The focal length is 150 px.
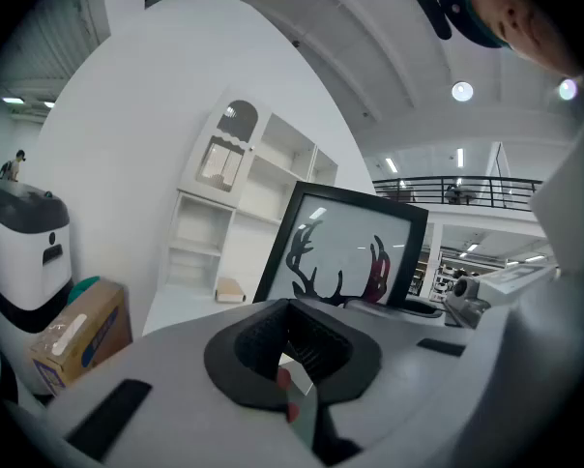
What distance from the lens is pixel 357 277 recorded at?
136 mm

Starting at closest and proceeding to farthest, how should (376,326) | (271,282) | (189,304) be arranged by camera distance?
(376,326) → (271,282) → (189,304)

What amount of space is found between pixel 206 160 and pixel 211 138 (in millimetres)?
117

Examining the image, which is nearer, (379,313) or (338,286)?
(379,313)

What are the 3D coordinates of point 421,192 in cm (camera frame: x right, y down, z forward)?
(392.3, -120.2, 351.3)

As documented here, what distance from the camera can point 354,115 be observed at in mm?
3631

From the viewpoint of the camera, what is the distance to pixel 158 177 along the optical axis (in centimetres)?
63.7

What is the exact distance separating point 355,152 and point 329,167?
86.5 centimetres

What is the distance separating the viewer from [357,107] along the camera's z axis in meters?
3.446

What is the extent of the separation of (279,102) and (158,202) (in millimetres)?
1223

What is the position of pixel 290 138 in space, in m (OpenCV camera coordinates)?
(-0.007, -0.700, 0.950)

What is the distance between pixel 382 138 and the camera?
396.2 centimetres

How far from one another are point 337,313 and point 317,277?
69 mm

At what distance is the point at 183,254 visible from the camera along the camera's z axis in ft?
2.510

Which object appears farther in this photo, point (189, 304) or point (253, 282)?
point (253, 282)

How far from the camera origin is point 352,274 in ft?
0.457

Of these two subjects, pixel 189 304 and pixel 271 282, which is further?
pixel 189 304

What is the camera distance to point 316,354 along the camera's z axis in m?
0.075

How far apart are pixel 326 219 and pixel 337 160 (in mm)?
1607

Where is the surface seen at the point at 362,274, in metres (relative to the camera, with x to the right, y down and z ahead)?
(0.069, 0.040, 0.135)

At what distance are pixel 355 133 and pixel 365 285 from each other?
5907 millimetres

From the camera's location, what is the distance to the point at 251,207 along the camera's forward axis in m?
1.012

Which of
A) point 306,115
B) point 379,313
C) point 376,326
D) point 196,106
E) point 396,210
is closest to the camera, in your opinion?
point 376,326
